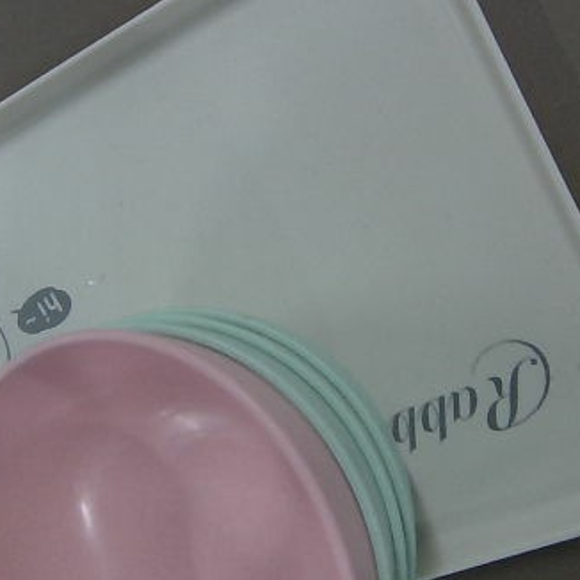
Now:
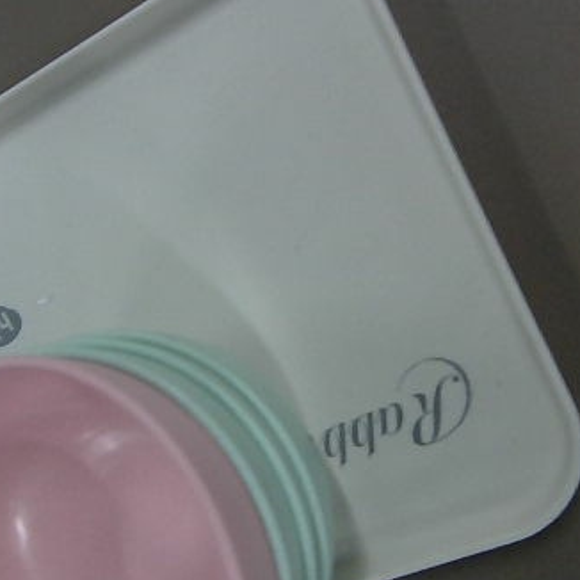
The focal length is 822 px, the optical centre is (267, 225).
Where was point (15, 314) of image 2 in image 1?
[64, 294]
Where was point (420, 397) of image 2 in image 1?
[496, 381]
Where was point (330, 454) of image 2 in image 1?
[398, 439]
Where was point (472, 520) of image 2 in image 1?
[550, 508]
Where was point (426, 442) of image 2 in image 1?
[501, 427]
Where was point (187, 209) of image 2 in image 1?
[249, 186]
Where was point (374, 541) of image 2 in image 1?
[446, 530]
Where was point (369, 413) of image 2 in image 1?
[440, 397]
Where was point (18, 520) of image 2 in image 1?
[80, 505]
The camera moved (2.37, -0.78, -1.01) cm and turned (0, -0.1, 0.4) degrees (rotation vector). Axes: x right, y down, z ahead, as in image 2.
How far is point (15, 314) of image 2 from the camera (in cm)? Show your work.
Match in image 1: (64, 294)
Lens distortion: small
Without the rotation = (64, 294) rotated by (0, 0.1, -0.4) degrees = (66, 295)
Disparity in x = 66 - 15 = 51 px
Pixels from centre = 66 - 267 = -201 px
Depth = (focal length * move right - pixels from centre * move ahead) / disparity = (822 * 2.37 - (-201) * (-1.01)) / 51 = (1948.14 - 203.01) / 51 = 1745.13 / 51 = 34.2 cm
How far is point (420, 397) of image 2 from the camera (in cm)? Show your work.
Match in image 1: (496, 381)
Lens distortion: small
Without the rotation = (496, 381) rotated by (0, 0.1, -0.4) degrees = (499, 379)
Disparity in x = 499 - 420 = 79 px
Pixels from centre = 499 - 267 = 232 px
Depth = (focal length * move right - pixels from centre * move ahead) / disparity = (822 * 2.37 - 232 * (-1.01)) / 79 = (1948.14 - (-234.32)) / 79 = 2182.46 / 79 = 27.6 cm
